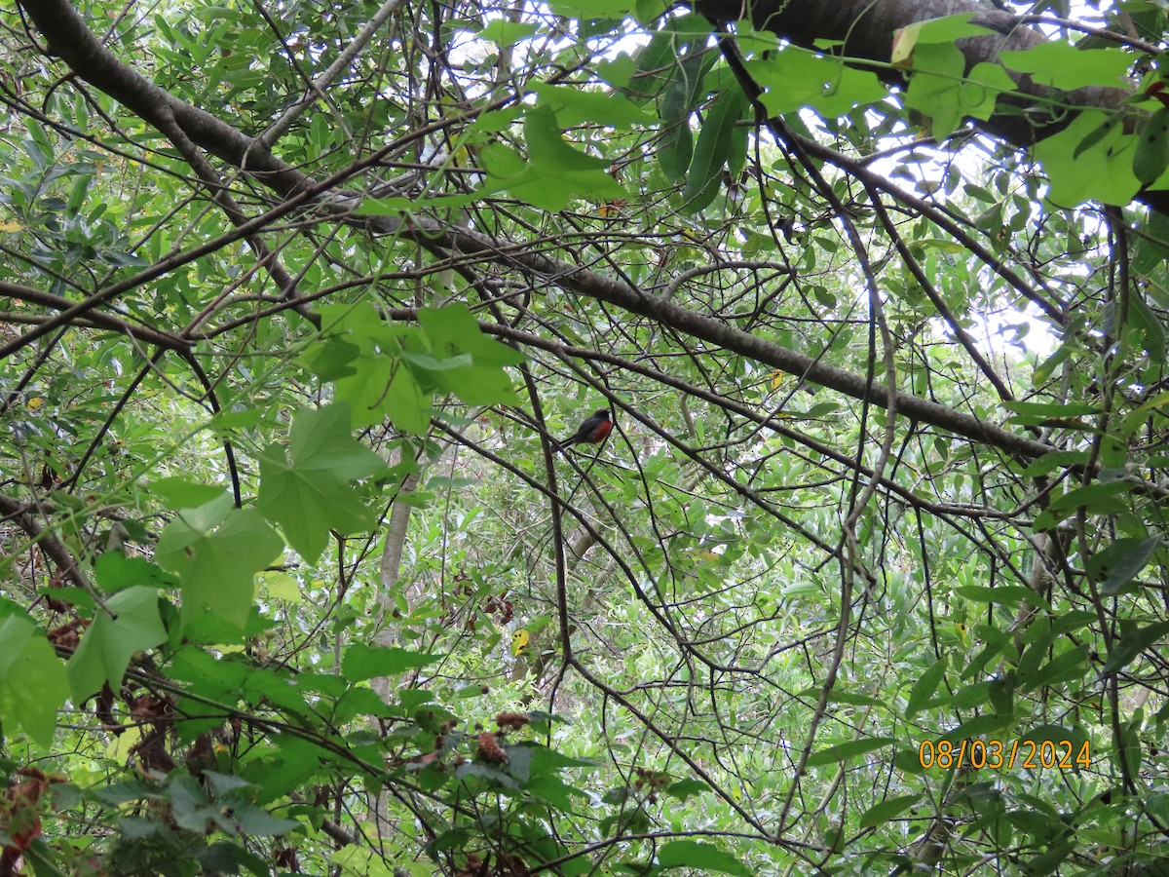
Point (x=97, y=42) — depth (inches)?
I'd say 53.4 inches.
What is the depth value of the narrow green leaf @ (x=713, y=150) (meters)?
Close to 1.085 meters.
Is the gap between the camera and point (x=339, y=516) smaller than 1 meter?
Yep.
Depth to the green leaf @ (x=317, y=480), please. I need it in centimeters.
The green leaf @ (x=317, y=480) sits about 69.3 centimeters away.
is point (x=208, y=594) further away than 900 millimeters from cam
Nope.
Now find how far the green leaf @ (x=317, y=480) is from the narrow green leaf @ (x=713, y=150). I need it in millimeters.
Just about 546 millimeters.
